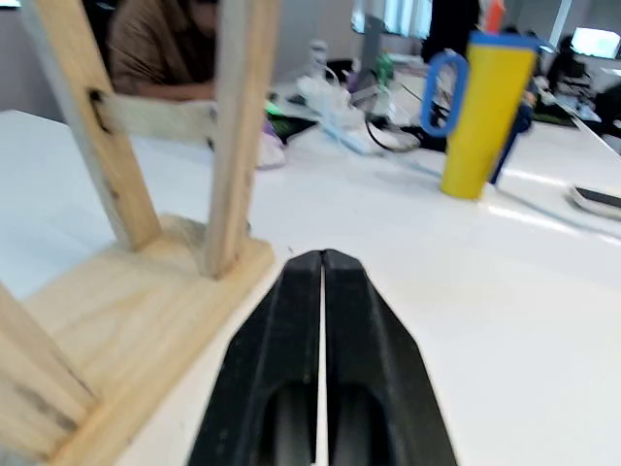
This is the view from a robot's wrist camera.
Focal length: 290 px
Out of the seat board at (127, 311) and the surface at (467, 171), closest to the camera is the seat board at (127, 311).
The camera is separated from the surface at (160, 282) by 23.9 cm.
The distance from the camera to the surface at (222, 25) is 15.0 cm.
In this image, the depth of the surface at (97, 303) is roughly 22.0 cm.
